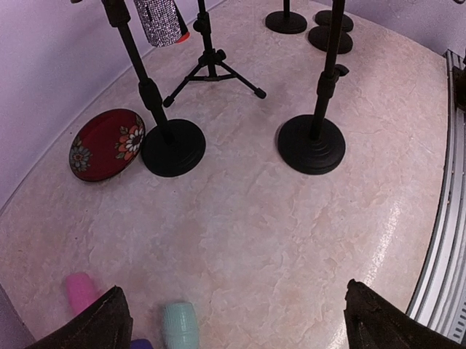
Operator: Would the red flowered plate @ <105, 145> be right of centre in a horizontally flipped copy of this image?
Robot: Yes.
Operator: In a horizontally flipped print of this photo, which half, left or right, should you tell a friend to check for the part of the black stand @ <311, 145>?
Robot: Left.
